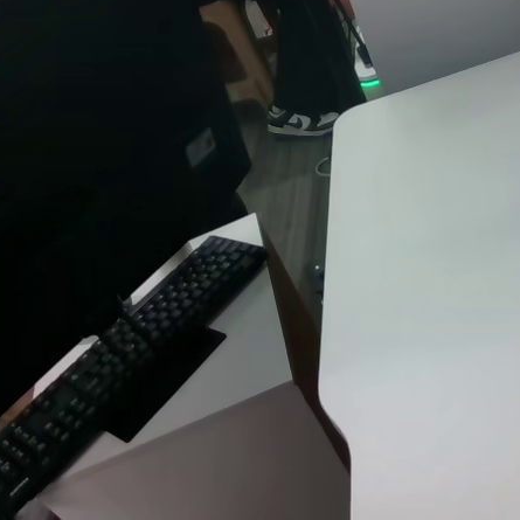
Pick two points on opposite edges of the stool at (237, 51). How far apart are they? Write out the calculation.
Real size ≈ 35.3 cm
Opposite edges: (220, 0), (255, 100)
Apparent size = √((255 − 220)² + (100 − 0)²) = 106 px
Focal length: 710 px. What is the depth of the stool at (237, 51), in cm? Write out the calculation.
Depth = focal length × real size / apparent size = 710 × 35.3 / 106 = 236.4 cm
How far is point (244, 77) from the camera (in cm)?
242.4
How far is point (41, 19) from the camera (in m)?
0.635
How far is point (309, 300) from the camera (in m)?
1.662
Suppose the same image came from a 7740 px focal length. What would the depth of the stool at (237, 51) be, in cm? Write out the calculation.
Depth = focal length × real size / apparent size = 7740 × 35.3 / 106 = 2577.6 cm
